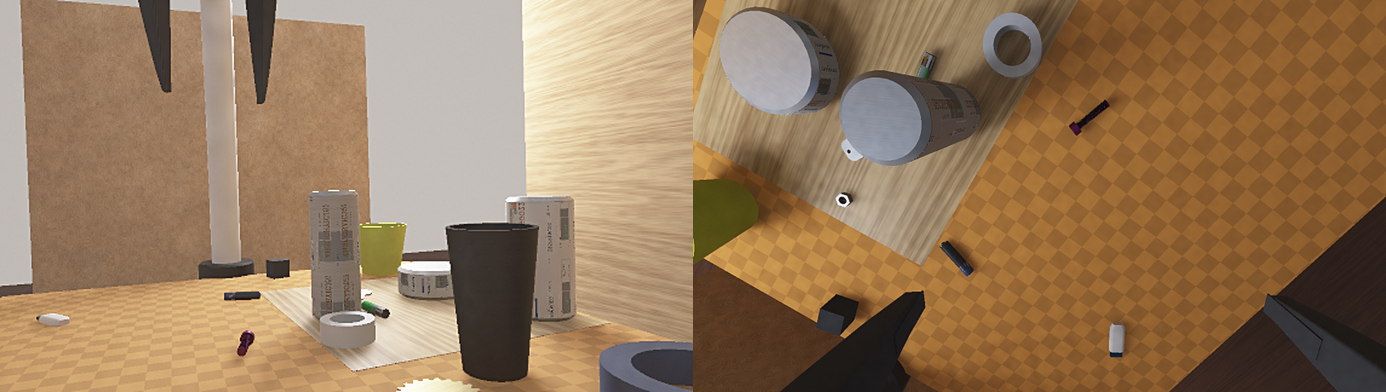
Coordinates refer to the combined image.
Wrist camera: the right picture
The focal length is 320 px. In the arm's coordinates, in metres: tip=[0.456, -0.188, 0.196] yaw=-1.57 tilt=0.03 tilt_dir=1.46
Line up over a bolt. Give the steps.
Bolt: pixel (1088, 117)
Spot straight below the gripper: (1065, 165)
Offset right in the image ≈ 0.020 m
Offset up in the image ≈ 0.047 m
Image right, in the arm's axes = (cos(yaw), sin(yaw)) = (cos(-1.57), sin(-1.57)) = (0.001, -1.000)
Image up, in the arm's axes = (-sin(yaw), cos(yaw)) = (1.000, 0.001)
Move = offset right · image right + offset up · image up = 0.020 · (0.001, -1.000) + 0.047 · (1.000, 0.001) = (0.047, -0.020) m
New position = tip + move = (0.456, -0.188) + (0.047, -0.020) = (0.503, -0.208) m
Distance to move = √(0.047² + (-0.020)²) = 0.051 m
Lined up before the move (within 0.02 m)? 0.051 ≥ 0.02, so no
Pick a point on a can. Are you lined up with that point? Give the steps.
Can: pixel (905, 116)
Spot straight below the gripper: (1065, 165)
Offset right in the image ≈ -0.095 m
Offset up in the image ≈ 0.052 m
Image right, in the arm's axes = (cos(yaw), sin(yaw)) = (cos(-1.57), sin(-1.57)) = (0.001, -1.000)
Image up, in the arm's axes = (-sin(yaw), cos(yaw)) = (1.000, 0.001)
Move = offset right · image right + offset up · image up = -0.095 · (0.001, -1.000) + 0.052 · (1.000, 0.001) = (0.052, 0.095) m
New position = tip + move = (0.456, -0.188) + (0.052, 0.095) = (0.508, -0.093) m
Distance to move = √(0.052² + 0.095²) = 0.108 m
Lined up (within 0.02 m)? 0.108 ≥ 0.02, so no
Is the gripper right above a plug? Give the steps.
Plug: pixel (1116, 340)
Spot straight below the gripper: (1065, 165)
Offset right in the image ≈ 0.064 m
Offset up in the image ≈ -0.199 m
Image right, in the arm's axes = (cos(yaw), sin(yaw)) = (cos(-1.57), sin(-1.57)) = (0.001, -1.000)
Image up, in the arm's axes = (-sin(yaw), cos(yaw)) = (1.000, 0.001)
Move = offset right · image right + offset up · image up = 0.064 · (0.001, -1.000) + (-0.199) · (1.000, 0.001) = (-0.199, -0.064) m
New position = tip + move = (0.456, -0.188) + (-0.199, -0.064) = (0.257, -0.252) m
Distance to move = √((-0.199)² + (-0.064)²) = 0.209 m
Lined up (within 0.02 m)? 0.209 ≥ 0.02, so no
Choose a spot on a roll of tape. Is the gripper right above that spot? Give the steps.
Roll of tape: pixel (1002, 28)
Spot straight below the gripper: (1065, 165)
Offset right in the image ≈ -0.058 m
Offset up in the image ≈ 0.119 m
Image right, in the arm's axes = (cos(yaw), sin(yaw)) = (cos(-1.57), sin(-1.57)) = (0.001, -1.000)
Image up, in the arm's axes = (-sin(yaw), cos(yaw)) = (1.000, 0.001)
Move = offset right · image right + offset up · image up = -0.058 · (0.001, -1.000) + 0.119 · (1.000, 0.001) = (0.119, 0.058) m
New position = tip + move = (0.456, -0.188) + (0.119, 0.058) = (0.575, -0.130) m
Distance to move = √(0.119² + 0.058²) = 0.132 m
Lined up (within 0.02 m)? 0.132 ≥ 0.02, so no
